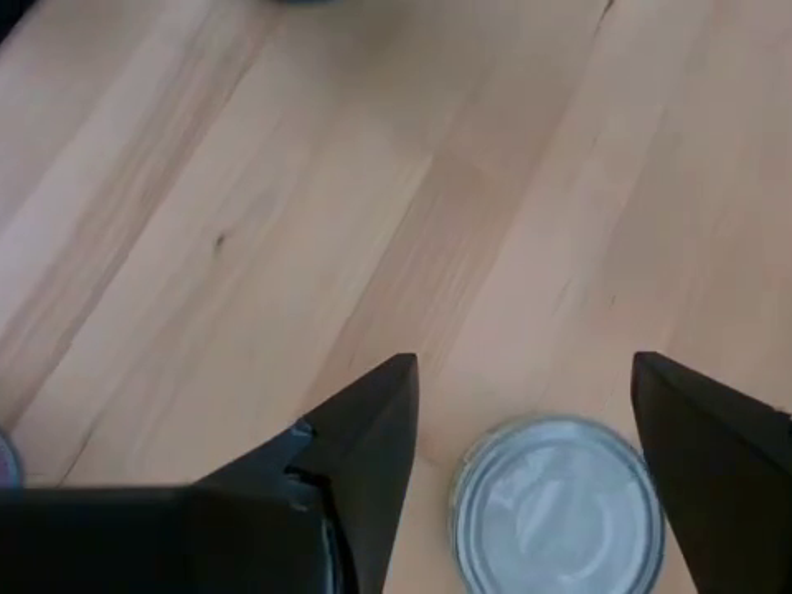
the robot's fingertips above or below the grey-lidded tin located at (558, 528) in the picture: Above
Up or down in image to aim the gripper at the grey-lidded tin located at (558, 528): Down
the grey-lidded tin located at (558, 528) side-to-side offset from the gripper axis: Right: 25 mm
